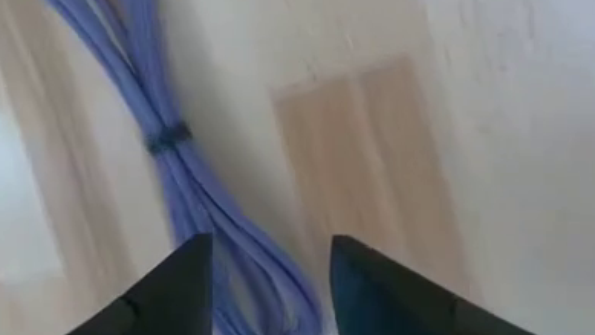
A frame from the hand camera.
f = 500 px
From the viewpoint of this photo, the point at (554, 269) is 13.7 cm away.
The picture puts the point at (91, 92) at a depth of 16.4 cm.
The point at (343, 34) lies at roughly 13.9 cm from the camera.
In the real scene, the point at (91, 92) and the point at (343, 34) are separated by 8.7 cm, point to point.
The scene depth at the point at (519, 217) is 13.7 cm.
The point at (57, 204) has a depth from the camera of 17.7 cm.
The distance from the camera to the point at (299, 266) comes out to 15.0 cm.
In this image, the depth of the point at (364, 294) is roughly 8.8 cm.
